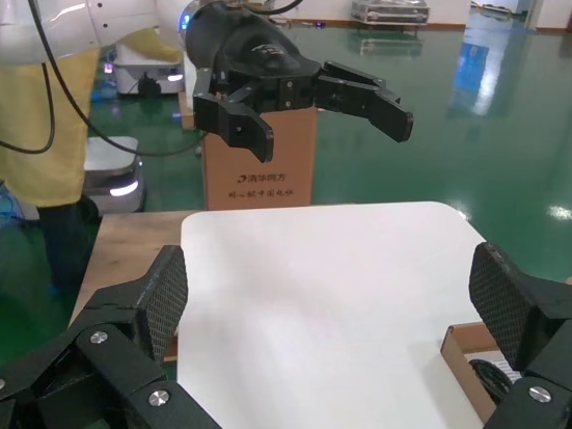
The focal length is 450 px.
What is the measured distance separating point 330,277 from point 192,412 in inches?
27.71

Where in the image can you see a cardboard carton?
(261,170)

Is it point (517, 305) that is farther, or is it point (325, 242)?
point (325, 242)

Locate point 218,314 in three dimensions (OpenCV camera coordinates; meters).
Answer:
(-0.105, 0.156, 0.704)

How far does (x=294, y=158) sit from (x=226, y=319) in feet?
3.46

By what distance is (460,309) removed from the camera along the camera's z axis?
0.69m

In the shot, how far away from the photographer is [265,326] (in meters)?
0.68

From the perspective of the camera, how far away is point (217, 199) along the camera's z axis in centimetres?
170.8

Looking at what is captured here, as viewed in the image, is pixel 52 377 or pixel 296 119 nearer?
pixel 52 377

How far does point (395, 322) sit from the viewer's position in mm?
678

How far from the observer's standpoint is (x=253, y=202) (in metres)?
1.74

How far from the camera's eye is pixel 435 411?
545 mm

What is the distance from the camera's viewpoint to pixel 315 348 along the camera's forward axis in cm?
64.0

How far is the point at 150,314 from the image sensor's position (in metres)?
0.12

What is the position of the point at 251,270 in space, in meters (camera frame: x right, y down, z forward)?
(-0.060, 0.099, 0.796)

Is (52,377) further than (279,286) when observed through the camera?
No

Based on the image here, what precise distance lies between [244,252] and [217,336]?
207mm

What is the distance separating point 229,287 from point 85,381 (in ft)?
2.19
